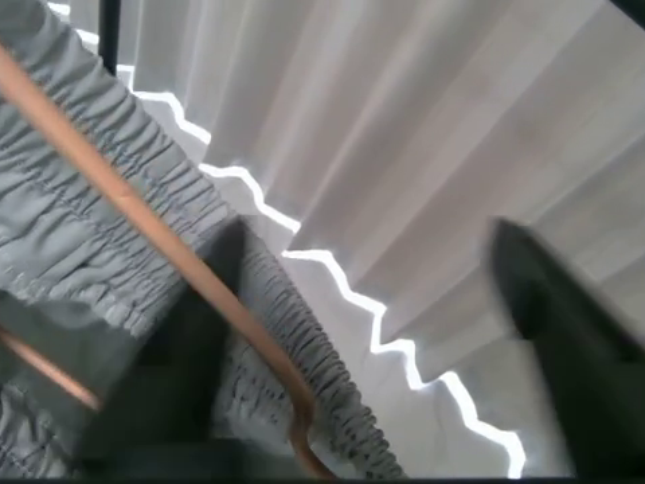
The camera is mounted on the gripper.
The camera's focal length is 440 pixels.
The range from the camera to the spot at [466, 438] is 130.6 cm.
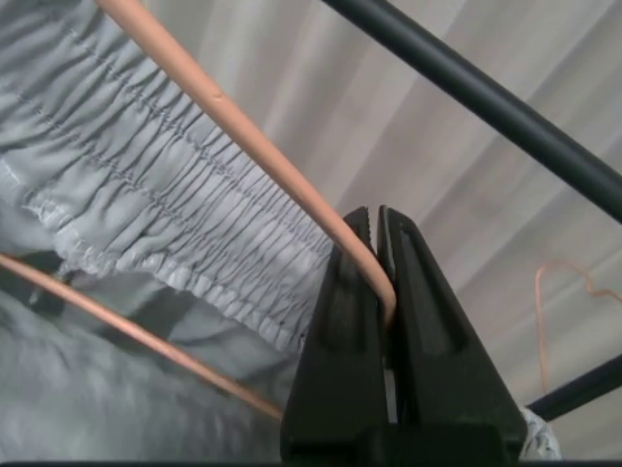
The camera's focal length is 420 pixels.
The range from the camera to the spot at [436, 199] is 100.1 cm.
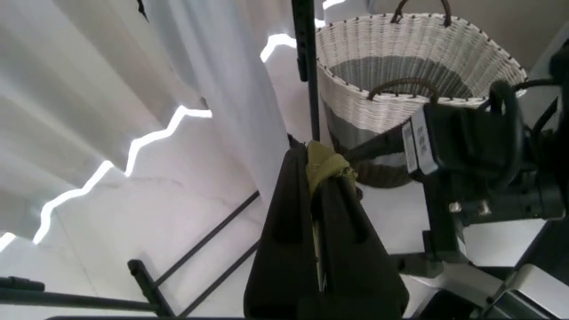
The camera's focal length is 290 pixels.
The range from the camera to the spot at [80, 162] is 112.9 cm.
